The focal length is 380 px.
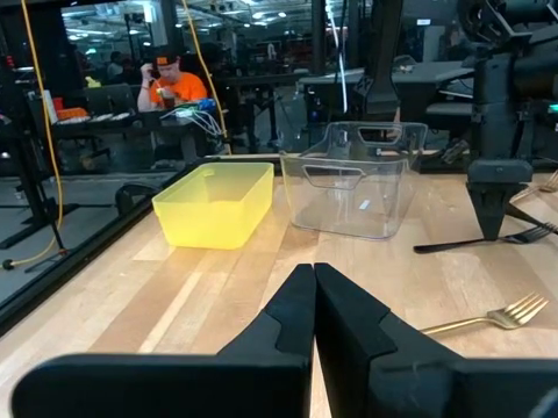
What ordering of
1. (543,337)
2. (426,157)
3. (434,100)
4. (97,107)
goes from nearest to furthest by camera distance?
(543,337), (426,157), (434,100), (97,107)

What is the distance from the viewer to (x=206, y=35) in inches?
120.22

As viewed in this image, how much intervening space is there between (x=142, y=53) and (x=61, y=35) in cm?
70.6

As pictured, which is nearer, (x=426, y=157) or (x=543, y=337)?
(x=543, y=337)

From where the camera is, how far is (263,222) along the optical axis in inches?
22.36

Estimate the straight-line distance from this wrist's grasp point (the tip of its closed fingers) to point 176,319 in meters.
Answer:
0.296

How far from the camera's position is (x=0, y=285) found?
2.097 m

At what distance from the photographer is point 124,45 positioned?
3237mm

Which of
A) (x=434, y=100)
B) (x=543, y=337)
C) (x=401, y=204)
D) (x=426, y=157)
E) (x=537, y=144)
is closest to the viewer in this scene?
(x=543, y=337)

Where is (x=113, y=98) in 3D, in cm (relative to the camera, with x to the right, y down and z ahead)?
(-101.2, -67.8, 228.6)

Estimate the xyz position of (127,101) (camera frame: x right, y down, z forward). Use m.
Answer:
(-0.924, -0.655, 2.281)

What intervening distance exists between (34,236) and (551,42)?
314.9 cm

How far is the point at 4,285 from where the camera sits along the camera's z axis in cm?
209.2

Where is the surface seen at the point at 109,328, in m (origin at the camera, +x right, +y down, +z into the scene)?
(-0.166, 0.117, 0.365)

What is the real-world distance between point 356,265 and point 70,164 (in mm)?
3781

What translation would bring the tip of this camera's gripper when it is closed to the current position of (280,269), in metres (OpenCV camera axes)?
(-0.007, 0.051, 0.333)

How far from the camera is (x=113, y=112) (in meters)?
2.315

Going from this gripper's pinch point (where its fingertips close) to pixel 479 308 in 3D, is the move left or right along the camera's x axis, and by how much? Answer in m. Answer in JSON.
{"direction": "right", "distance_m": 0.180}

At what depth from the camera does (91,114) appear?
237.3 cm

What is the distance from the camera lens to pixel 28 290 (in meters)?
0.419

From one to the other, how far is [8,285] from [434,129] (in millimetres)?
2315

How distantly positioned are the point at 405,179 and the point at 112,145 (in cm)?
356.7

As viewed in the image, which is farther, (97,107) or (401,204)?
(97,107)

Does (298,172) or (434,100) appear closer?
(298,172)

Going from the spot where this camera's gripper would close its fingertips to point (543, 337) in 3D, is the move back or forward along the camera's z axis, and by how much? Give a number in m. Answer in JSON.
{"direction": "forward", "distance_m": 0.204}

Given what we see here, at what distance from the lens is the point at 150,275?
450 millimetres

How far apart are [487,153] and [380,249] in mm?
162
